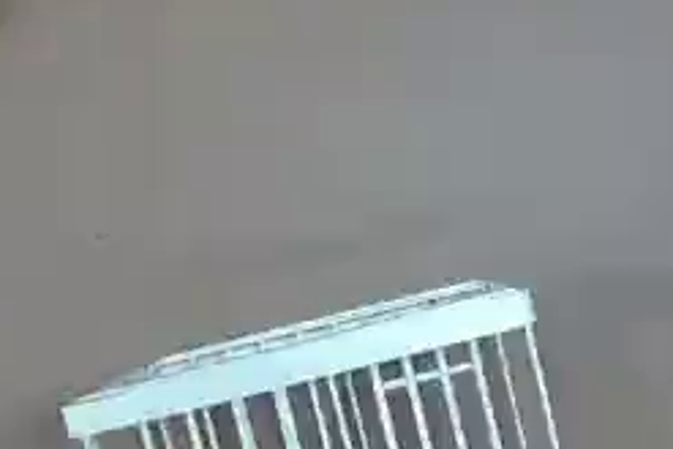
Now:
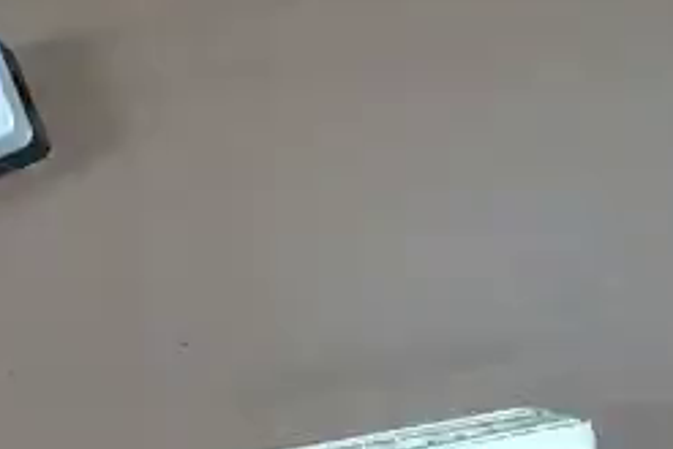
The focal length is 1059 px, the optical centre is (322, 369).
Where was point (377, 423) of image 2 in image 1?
[307, 311]
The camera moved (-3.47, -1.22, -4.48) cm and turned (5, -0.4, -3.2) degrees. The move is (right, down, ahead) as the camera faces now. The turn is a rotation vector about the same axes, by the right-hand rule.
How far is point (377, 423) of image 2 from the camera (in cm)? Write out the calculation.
Match in image 1: (307, 311)
Lens distortion: small
With the camera's turn undone = (307, 311) rotated by (-5, 0.4, 3.2) degrees = (315, 403)
Disparity in x = 315 - 377 = -62 px
Pixels from centre = 315 - 322 = -7 px
Depth = (focal length * move right - pixels from centre * move ahead) / disparity = (1059 * (-3.47) - (-7) * (-4.48)) / (-62) = (-3674.73 - 31.36) / (-62) = -3706.09 / (-62) = 59.8 cm
